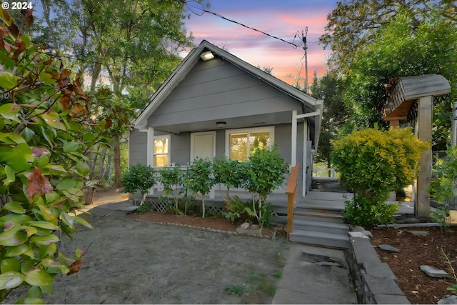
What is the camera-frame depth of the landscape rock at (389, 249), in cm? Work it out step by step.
Opposite edges: (377, 245), (399, 251)
Actual size across the line of sight ≈ 36.4 cm
Size in the image = √((399 − 377)² + (251 − 245)²) = 23 px
Focal length ≈ 210 px
Distance from the camera = focal length × actual size ÷ size in the image = 210 × 36.4 ÷ 23 = 332.3 cm
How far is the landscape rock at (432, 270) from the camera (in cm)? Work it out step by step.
Opposite edges: (419, 266), (449, 276)
Actual size across the line of sight ≈ 36.2 cm
Size in the image = √((449 − 419)² + (276 − 266)²) = 32 px
Distance from the camera = focal length × actual size ÷ size in the image = 210 × 36.2 ÷ 32 = 237.6 cm
